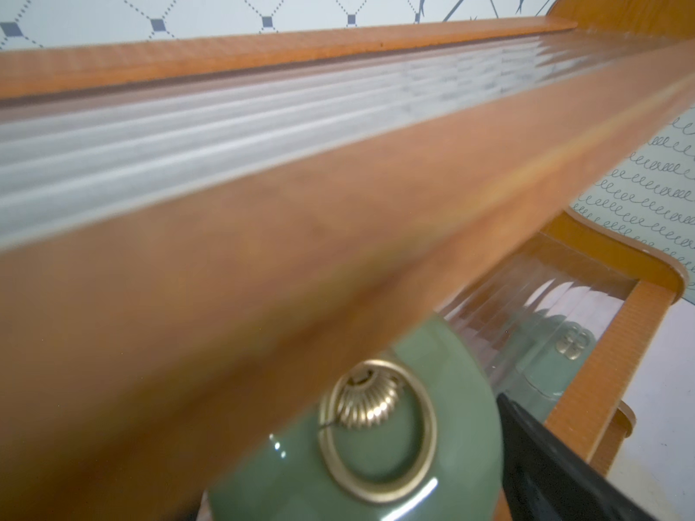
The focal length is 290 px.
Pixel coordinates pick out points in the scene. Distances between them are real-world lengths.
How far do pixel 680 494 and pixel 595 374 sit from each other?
219 millimetres

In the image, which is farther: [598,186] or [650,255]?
[598,186]

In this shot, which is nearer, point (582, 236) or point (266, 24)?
point (266, 24)

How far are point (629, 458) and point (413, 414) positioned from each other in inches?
13.68

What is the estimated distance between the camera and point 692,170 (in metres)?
0.407

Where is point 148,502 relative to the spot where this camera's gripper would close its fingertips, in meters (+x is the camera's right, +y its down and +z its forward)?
(-0.034, -0.011, -0.047)

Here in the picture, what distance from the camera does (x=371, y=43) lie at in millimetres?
106

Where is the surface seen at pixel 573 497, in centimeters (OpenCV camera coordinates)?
(4.9, 4.8, 6.3)

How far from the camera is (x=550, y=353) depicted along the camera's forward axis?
0.716 ft

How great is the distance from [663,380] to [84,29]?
0.575 metres

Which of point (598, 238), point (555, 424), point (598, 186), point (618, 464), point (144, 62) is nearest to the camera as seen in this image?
point (144, 62)

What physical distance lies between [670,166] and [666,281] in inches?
14.95

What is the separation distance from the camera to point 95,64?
0.071 metres

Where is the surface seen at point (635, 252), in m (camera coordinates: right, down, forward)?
(0.207, -0.005, 0.205)

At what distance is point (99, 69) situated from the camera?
0.071 metres

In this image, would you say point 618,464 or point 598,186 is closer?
point 618,464

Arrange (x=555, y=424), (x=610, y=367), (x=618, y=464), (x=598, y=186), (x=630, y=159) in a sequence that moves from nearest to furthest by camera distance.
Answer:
(x=555, y=424), (x=610, y=367), (x=618, y=464), (x=630, y=159), (x=598, y=186)

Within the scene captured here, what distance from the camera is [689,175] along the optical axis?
1.352 ft

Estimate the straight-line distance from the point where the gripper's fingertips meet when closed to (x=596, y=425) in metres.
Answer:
0.124

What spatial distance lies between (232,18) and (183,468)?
0.236 metres

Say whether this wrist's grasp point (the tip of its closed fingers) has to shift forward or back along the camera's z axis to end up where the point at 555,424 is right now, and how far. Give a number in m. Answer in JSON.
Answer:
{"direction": "forward", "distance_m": 0.042}

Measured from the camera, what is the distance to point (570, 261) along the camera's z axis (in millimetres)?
228

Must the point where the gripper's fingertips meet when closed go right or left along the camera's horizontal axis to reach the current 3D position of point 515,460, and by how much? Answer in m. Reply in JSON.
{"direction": "right", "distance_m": 0.046}

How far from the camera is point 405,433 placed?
60 mm

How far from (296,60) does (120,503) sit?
10.8cm

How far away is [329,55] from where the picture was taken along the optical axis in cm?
10.0

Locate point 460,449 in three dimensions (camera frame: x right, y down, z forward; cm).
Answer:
(2.4, 3.7, 6.2)
